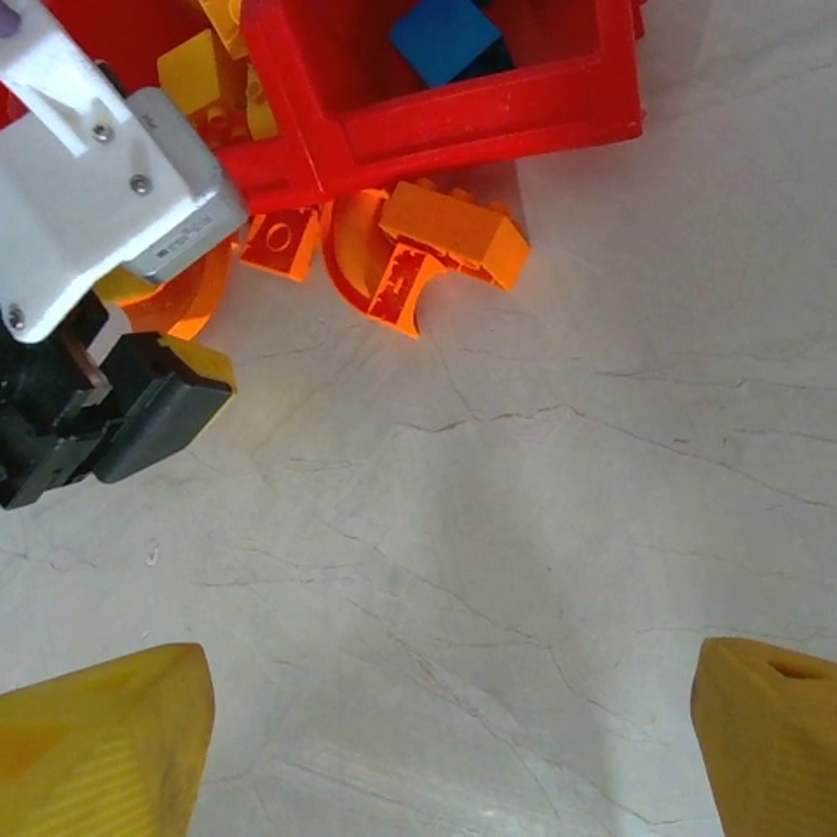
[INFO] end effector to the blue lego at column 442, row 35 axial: 8.8 in.
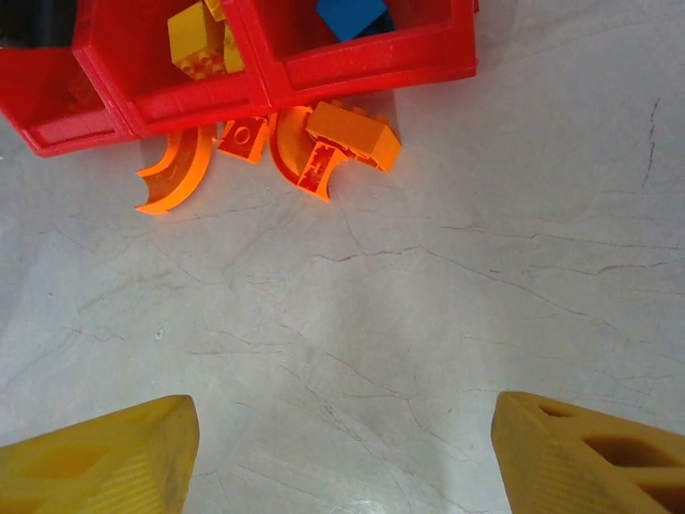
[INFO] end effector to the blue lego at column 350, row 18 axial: 8.4 in.
